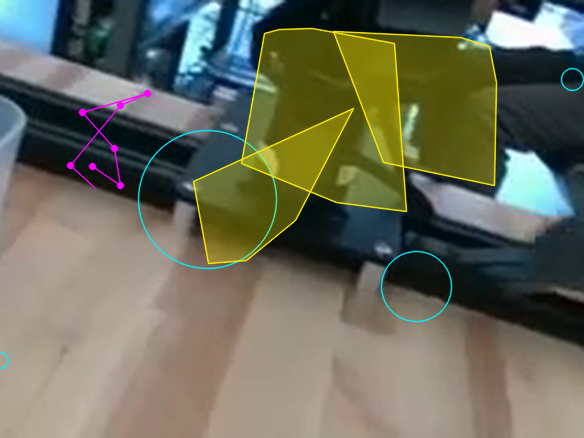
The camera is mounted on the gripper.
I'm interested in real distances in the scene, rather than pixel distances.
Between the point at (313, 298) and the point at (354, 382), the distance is 3 inches.
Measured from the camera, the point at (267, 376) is 15 inches away.
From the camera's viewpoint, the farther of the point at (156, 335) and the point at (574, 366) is the point at (574, 366).
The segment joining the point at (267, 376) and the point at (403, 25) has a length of 7 inches.
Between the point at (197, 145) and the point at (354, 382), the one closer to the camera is the point at (354, 382).
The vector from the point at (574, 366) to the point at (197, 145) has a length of 10 inches.
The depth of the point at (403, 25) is 17 inches.
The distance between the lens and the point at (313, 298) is 18 inches.
